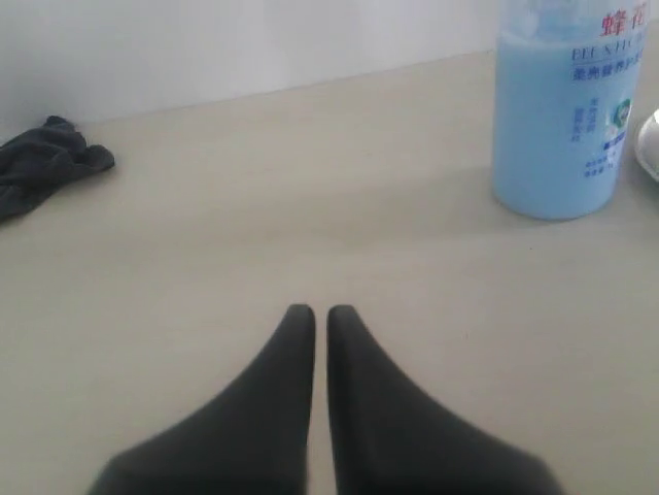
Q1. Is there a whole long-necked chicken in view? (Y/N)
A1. N

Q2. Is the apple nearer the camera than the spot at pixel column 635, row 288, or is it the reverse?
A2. no apple in view

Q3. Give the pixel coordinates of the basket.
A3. not found

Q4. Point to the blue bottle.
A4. column 560, row 114

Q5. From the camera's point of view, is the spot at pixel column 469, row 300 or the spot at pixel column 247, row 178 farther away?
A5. spot at pixel column 247, row 178

